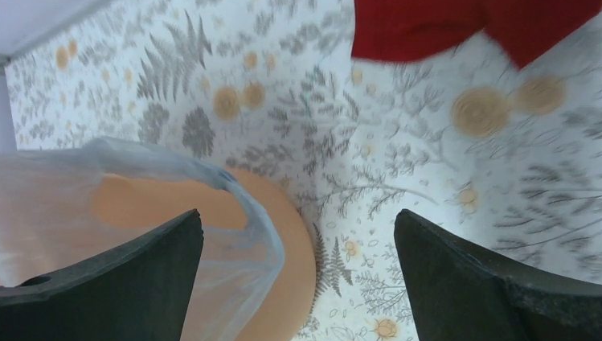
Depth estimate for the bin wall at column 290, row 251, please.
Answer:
12.2 in
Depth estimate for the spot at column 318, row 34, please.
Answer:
13.0 in
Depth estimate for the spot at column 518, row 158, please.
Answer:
10.1 in
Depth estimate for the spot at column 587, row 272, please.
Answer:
9.5 in
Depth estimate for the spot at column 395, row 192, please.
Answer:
12.1 in
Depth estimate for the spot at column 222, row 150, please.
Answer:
16.1 in
